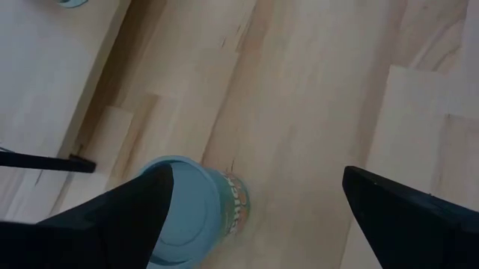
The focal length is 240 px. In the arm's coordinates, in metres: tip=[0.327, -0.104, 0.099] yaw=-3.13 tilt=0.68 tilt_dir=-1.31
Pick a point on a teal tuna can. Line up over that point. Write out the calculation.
Teal tuna can: pixel (208, 212)
Spot straight below the gripper: (277, 195)
Error right in the picture ≈ -0.034 m
Error up in the picture ≈ -0.015 m
Picture right, in the arm's axes = (cos(yaw), sin(yaw)) = (cos(-3.13), sin(-3.13)) = (-1.000, -0.012)
Picture up, in the arm's axes = (-sin(yaw), cos(yaw)) = (0.012, -1.000)
Move = error right × picture right + error up × picture up = -0.034 × (-1.000, -0.012) + (-0.015) × (0.012, -1.000) = (0.034, 0.015) m
Goal = tip + move = (0.327, -0.104) + (0.034, 0.015) = (0.361, -0.089) m
Distance to move = √(0.034² + 0.015²) = 0.037 m
Lined up already (within 0.02 m)? 0.037 ≥ 0.02, so no
